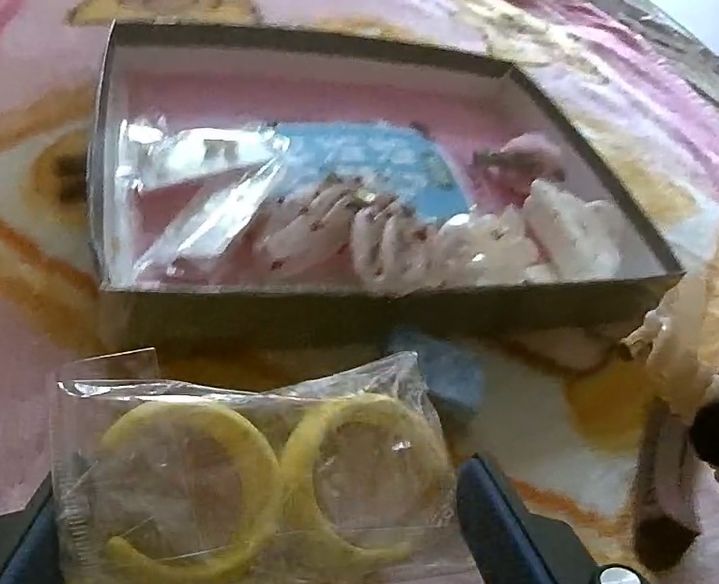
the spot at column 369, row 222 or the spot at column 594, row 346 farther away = The spot at column 594, row 346
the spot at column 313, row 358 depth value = 23.0 cm
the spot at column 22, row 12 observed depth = 37.1 cm
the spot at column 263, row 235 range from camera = 23.3 cm
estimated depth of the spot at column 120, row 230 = 24.3 cm
